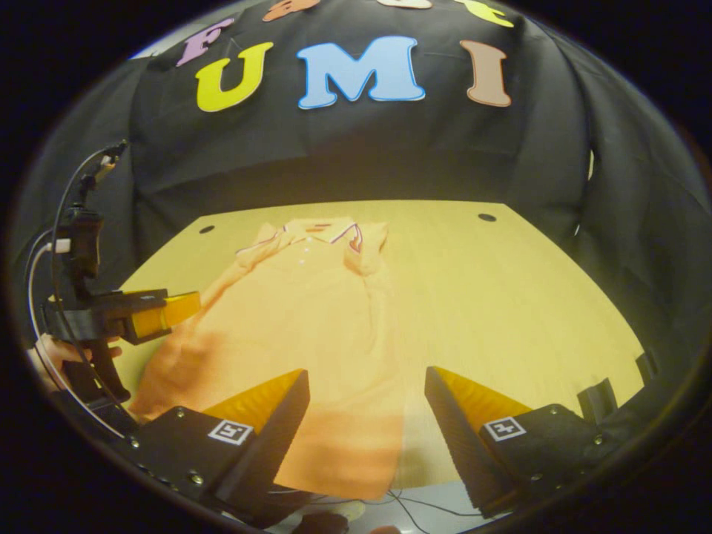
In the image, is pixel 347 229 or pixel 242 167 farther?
pixel 242 167

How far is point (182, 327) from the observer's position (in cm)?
29.0

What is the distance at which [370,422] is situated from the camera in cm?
18.6

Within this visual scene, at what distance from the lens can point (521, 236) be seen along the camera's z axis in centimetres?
47.2

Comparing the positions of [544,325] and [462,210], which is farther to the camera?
[462,210]

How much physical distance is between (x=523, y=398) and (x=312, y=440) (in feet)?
0.76

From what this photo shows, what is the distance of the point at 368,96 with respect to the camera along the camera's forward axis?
0.48 m

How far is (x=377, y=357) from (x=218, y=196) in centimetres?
79.1

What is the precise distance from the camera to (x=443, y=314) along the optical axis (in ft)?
1.00

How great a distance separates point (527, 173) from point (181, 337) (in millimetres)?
985

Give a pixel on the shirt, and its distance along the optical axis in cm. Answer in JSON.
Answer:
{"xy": [305, 312], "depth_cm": 32.4}

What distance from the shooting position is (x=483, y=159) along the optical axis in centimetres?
58.5

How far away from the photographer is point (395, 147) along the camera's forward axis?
0.59 meters

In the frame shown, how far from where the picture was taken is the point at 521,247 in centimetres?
43.0

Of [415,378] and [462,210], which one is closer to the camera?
[415,378]

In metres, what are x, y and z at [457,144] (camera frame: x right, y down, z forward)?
(0.292, -0.408, 0.564)

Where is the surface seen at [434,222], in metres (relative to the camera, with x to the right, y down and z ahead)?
(0.193, -0.127, 0.559)

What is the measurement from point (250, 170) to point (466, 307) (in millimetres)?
723
